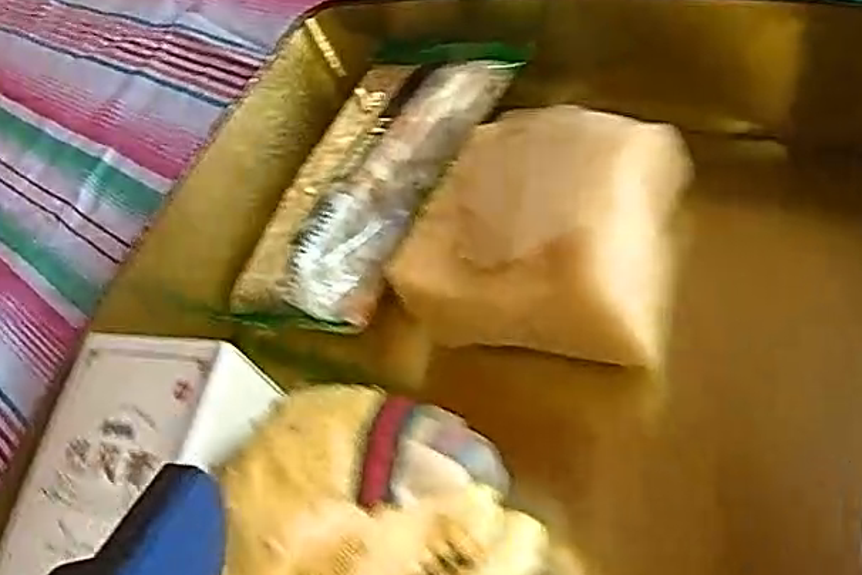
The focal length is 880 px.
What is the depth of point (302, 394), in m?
0.18
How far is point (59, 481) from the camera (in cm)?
18.2
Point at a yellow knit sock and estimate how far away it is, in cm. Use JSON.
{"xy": [394, 558], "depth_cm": 16.3}
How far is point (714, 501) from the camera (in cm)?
19.9
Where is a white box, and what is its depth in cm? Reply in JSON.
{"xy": [124, 430], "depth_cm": 18.7}
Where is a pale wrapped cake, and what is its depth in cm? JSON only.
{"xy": [551, 238], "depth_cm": 20.0}
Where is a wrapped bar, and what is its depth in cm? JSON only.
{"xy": [380, 188], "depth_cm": 23.7}
